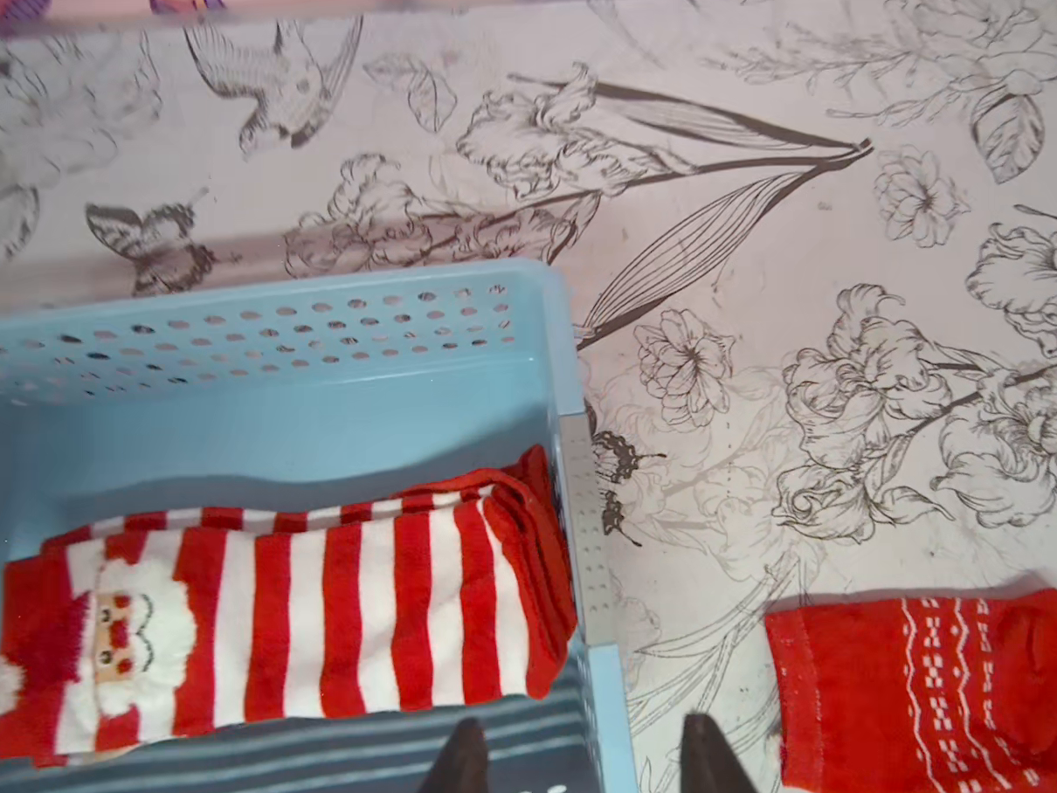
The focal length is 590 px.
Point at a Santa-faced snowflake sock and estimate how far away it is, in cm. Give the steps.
Position in the image: (193, 621)
Opposite edges: (245, 510), (279, 717)
Apparent span = sqrt((279 - 245)**2 + (717 - 510)**2) = 210 px
True span ~ 8.6 cm
Depth = focal length * true span / apparent span = 590 * 8.6 / 210 = 24.2 cm
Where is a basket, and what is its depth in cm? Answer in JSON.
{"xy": [293, 396], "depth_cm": 30.9}
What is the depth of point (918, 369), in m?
0.327
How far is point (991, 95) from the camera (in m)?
0.377
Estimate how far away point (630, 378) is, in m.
0.321
